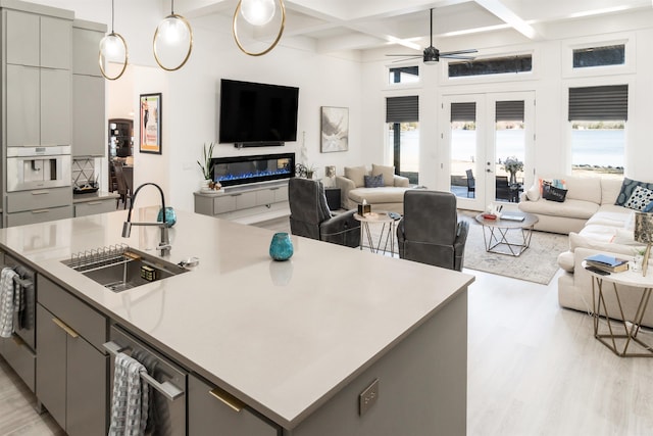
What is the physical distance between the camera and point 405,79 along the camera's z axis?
991 cm

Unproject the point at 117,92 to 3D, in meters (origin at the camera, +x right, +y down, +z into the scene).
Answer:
(-5.13, -3.09, 11.13)

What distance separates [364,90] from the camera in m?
10.5

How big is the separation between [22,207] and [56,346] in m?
2.95

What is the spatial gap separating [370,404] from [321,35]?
8390 mm

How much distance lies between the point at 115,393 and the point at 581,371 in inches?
115

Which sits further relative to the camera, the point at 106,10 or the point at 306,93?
the point at 306,93

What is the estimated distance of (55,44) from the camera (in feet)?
15.0

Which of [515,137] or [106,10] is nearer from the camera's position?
[106,10]

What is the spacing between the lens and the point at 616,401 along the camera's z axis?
271 cm

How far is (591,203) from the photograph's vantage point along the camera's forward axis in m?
7.23

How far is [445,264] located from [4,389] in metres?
3.63

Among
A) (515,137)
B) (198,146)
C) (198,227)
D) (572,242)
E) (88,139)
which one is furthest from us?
(515,137)

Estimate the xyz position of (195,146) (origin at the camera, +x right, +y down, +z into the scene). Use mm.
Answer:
(-2074, -1130, 7160)

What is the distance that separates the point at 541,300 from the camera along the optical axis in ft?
14.4

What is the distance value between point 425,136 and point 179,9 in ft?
18.3

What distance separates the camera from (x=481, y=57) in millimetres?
8742

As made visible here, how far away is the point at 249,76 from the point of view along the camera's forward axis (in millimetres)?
7812

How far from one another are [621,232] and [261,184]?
5561mm

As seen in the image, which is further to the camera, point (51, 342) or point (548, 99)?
point (548, 99)

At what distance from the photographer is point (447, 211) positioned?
436cm

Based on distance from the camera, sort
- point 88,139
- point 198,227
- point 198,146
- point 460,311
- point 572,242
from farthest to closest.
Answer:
1. point 198,146
2. point 88,139
3. point 572,242
4. point 198,227
5. point 460,311

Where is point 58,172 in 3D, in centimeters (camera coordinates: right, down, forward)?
(-280, -48, 473)
